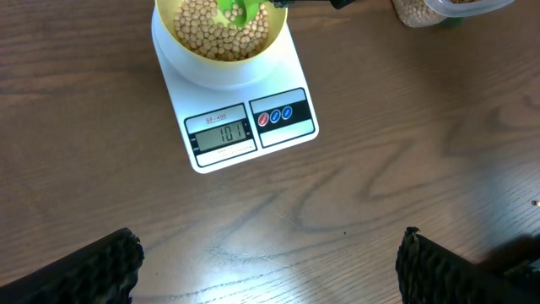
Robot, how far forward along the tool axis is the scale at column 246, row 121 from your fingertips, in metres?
0.220 m
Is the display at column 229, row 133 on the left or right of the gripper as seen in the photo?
left
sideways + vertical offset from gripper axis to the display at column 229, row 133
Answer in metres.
left 0.046 m, then down 0.043 m
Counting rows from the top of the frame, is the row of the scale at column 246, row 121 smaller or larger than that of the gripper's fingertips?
smaller
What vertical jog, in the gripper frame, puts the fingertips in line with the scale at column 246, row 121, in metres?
down 0.032 m
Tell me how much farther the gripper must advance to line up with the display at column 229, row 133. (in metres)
0.211 m
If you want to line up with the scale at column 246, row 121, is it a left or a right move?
left
